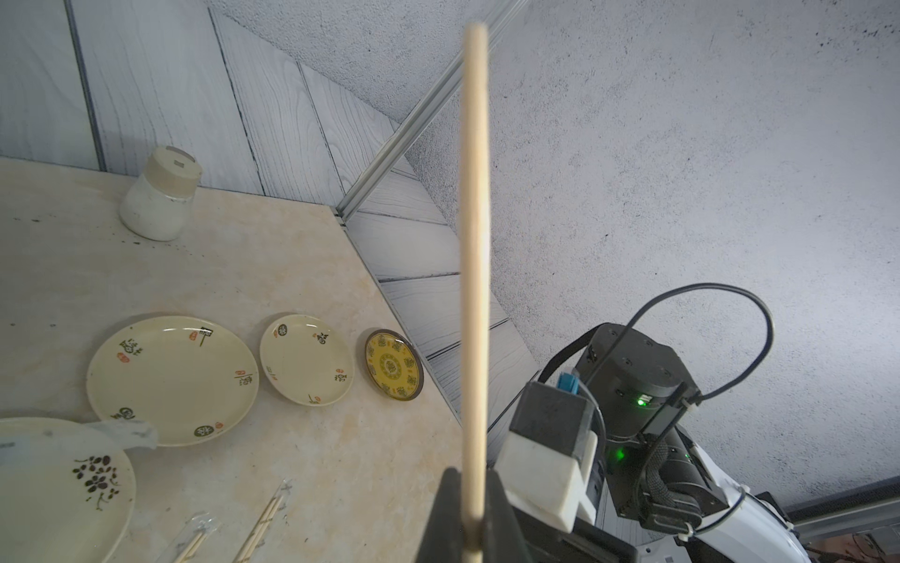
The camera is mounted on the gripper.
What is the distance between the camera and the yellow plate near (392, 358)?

64.8 centimeters.

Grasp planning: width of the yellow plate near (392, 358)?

14.9 centimeters.

